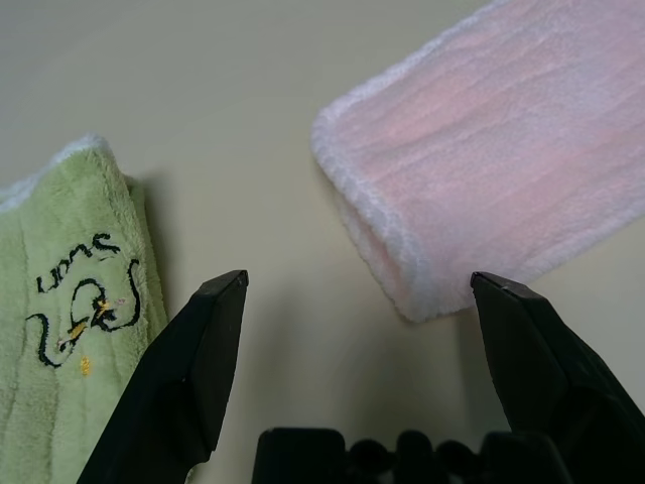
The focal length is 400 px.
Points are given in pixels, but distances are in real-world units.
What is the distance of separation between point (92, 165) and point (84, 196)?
1.4 cm

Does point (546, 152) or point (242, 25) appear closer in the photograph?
point (546, 152)

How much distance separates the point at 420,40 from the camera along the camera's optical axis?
0.725 feet

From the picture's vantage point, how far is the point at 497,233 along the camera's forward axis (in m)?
0.14

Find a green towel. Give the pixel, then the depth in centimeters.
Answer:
[60, 332], 15.3 centimeters

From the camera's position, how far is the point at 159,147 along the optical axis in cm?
24.7

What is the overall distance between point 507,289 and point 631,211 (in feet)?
0.29

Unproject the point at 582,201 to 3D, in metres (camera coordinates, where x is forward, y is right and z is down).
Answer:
(0.150, 0.100, -0.017)

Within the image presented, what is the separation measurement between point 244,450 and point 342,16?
249mm

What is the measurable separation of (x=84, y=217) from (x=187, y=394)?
0.432 feet

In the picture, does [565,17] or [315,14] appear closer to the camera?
[565,17]

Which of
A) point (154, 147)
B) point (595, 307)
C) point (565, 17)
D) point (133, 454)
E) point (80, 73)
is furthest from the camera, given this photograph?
point (80, 73)

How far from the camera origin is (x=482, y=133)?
0.16 meters

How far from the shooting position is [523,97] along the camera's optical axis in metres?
0.17

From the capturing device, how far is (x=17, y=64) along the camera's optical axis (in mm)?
358

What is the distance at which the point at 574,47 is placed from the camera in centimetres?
17.9

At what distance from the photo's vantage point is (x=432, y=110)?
0.17 meters

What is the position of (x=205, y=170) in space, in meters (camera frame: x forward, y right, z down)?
(0.226, -0.065, -0.042)
